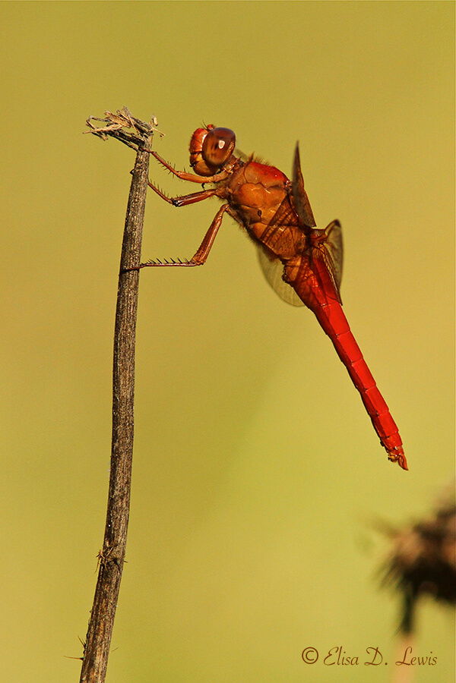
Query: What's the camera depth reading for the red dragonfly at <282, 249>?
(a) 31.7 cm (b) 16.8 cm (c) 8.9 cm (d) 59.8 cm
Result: (c) 8.9 cm
